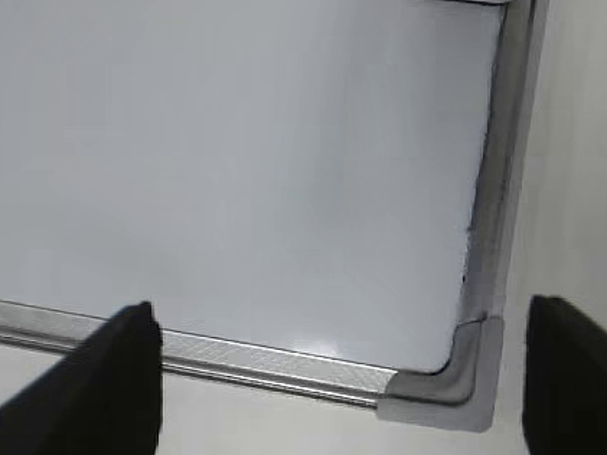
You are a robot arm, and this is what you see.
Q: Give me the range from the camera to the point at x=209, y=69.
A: Roughly 31.4 centimeters.
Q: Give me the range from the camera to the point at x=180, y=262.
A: Roughly 31.5 centimeters.
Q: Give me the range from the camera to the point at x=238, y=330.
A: Roughly 31.2 centimeters.
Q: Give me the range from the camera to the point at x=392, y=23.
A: Roughly 30.5 centimeters.
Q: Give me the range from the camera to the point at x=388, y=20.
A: Roughly 30.5 centimeters.
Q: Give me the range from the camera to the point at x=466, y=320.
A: Roughly 29.5 centimeters.
